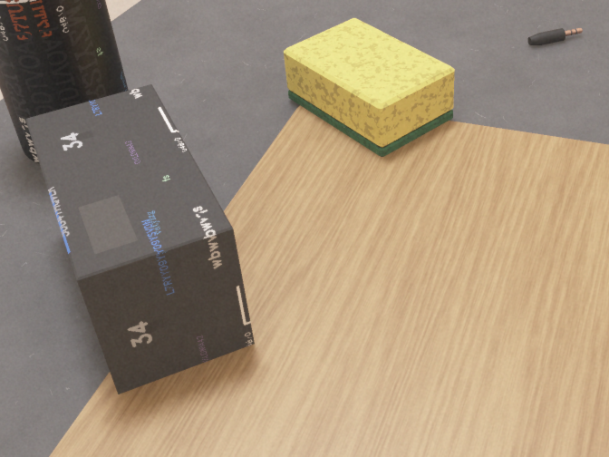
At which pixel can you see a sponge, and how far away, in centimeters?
(370,85), 48.0 centimeters

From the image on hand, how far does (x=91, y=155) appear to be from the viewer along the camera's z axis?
389 millimetres

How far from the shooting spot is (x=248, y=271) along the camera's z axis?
425 mm

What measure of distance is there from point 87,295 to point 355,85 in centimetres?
21.3

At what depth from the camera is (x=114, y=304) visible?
1.123ft

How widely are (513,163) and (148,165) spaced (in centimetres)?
20.7

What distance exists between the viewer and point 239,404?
0.36 m

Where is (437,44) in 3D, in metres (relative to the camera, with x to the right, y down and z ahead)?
(0.090, -0.125, 0.582)

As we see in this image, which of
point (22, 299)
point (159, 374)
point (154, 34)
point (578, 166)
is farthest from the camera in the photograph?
point (154, 34)

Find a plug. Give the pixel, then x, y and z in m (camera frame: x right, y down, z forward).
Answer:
[552, 36], at (0.164, -0.127, 0.565)

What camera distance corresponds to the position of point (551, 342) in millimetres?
374

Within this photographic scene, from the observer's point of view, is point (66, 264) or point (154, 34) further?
point (154, 34)

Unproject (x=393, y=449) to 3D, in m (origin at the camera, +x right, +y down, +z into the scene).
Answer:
(0.035, 0.088, 0.340)

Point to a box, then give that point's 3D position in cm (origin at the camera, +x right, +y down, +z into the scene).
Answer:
[142, 237], at (-6.4, 0.3, 34.3)

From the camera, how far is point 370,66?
49.5 cm

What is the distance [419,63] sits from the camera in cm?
49.4

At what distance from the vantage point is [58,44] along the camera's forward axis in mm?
451

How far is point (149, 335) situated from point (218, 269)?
40 mm

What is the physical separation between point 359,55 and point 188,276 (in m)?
0.21

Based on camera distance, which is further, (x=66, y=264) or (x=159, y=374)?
(x=66, y=264)
